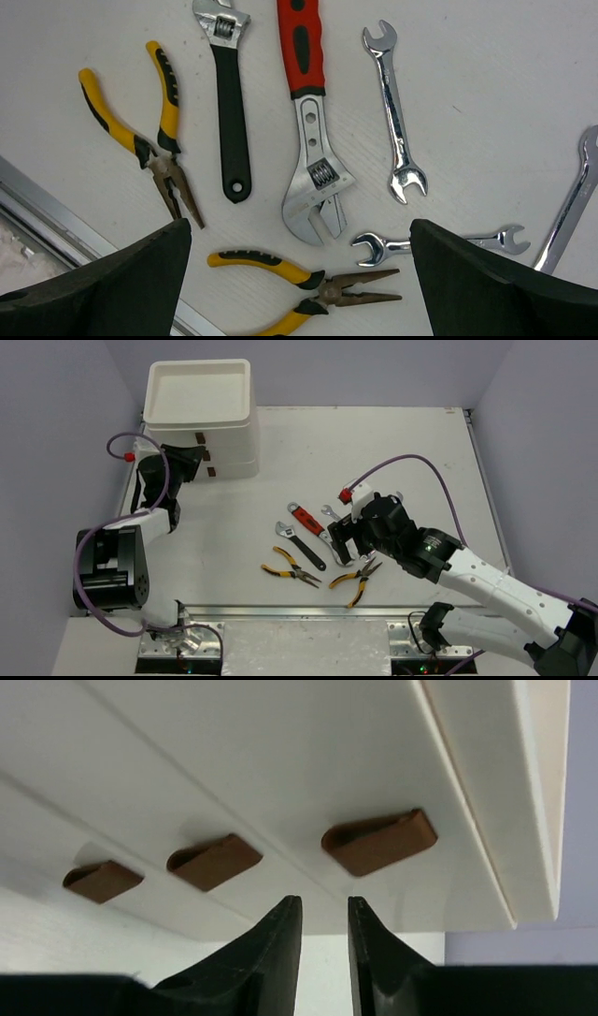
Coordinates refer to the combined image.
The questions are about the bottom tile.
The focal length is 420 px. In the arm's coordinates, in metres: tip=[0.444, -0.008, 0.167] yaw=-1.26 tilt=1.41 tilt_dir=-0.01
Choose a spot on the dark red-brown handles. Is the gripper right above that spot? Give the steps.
Dark red-brown handles: at (378, 841)
Spot straight below the gripper: (53, 937)
Error right in the image ~ -0.007 m (as if seen from straight overhead; perspective puts the point's pixel right of the landing spot)
Error up in the image ~ 0.017 m
Image right, in the arm's axes = (cos(yaw), sin(yaw)) = (cos(-1.26), sin(-1.26)) = (0.306, -0.952)
Image up, in the arm's axes = (-sin(yaw), cos(yaw)) = (0.952, 0.306)
Move = error right * image right + error up * image up = -0.007 * (0.306, -0.952) + 0.017 * (0.952, 0.306) = (0.014, 0.012) m
New position = tip + move = (0.444, -0.008) + (0.014, 0.012) = (0.458, 0.004) m
Length of the move = sqrt(0.014**2 + 0.012**2) = 0.018 m
Lined up (within 0.02 m)? 0.018 < 0.02, so yes
